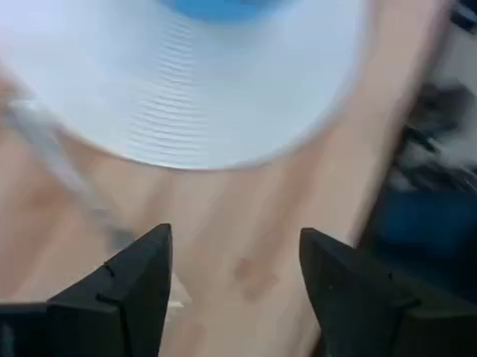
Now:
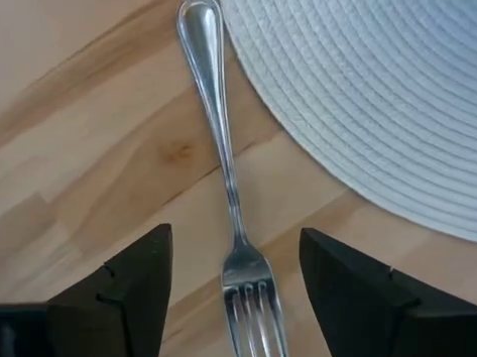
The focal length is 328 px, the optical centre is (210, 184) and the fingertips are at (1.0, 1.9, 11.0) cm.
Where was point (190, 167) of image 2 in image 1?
[52, 204]
